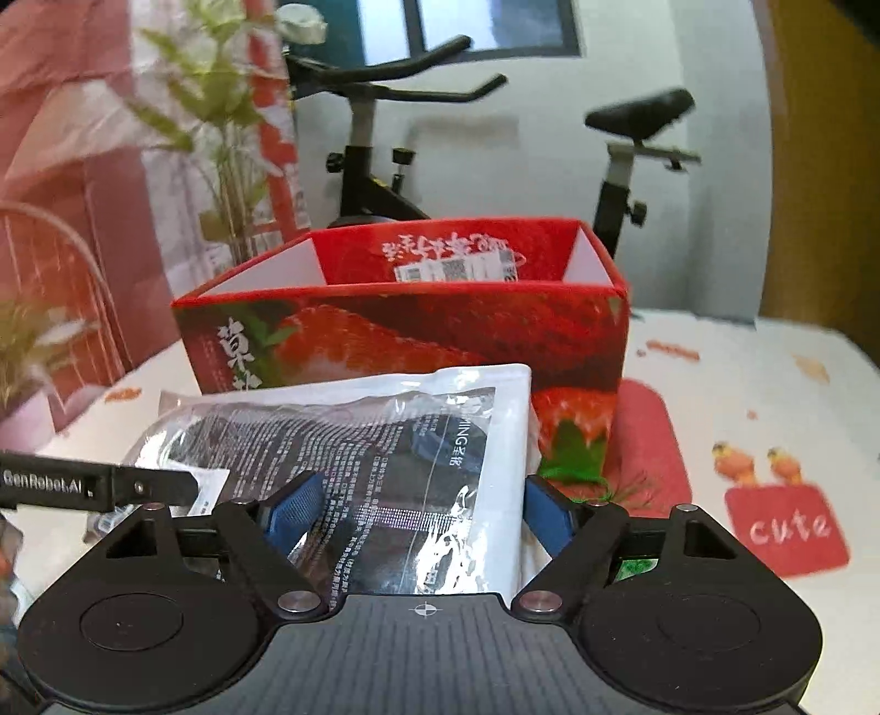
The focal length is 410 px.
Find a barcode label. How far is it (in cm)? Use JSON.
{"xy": [490, 264], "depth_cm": 40.5}
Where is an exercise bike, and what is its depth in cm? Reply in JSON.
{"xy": [368, 199], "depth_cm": 89.3}
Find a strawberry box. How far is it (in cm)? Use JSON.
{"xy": [413, 296], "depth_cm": 20.9}
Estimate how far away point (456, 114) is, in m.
0.969
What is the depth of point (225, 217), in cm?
61.2
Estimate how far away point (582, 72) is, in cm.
78.8
